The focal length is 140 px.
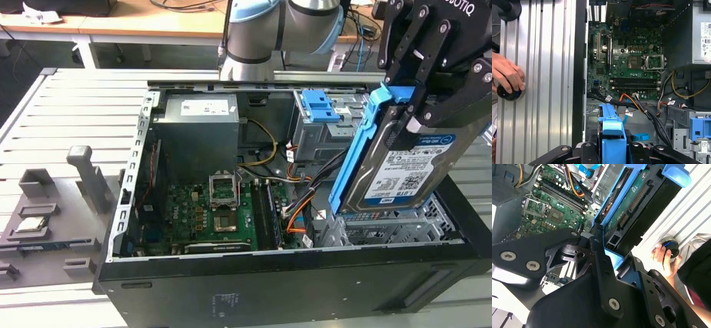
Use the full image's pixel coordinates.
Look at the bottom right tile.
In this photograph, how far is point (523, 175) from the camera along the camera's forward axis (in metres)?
0.353

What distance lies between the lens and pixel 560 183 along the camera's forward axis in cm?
37.6

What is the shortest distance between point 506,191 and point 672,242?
1.696 feet

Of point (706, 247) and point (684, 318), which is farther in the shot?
point (706, 247)

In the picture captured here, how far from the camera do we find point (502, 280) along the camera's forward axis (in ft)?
0.200

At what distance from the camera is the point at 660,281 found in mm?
110

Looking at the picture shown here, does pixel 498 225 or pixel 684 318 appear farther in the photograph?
pixel 498 225

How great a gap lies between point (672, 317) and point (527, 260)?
96mm

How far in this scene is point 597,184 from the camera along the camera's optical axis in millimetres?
260

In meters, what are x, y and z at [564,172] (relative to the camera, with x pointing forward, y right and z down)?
(0.315, -0.085, -0.171)

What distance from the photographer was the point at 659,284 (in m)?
0.109

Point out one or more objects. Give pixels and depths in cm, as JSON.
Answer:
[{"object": "disk", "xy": [635, 202], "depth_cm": 11.0}]

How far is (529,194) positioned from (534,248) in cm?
38.1

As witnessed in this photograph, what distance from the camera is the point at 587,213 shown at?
0.424m

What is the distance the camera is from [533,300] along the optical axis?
0.201 ft

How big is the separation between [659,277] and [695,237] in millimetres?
753

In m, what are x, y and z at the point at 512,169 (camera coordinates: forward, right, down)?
(0.370, -0.245, -0.210)
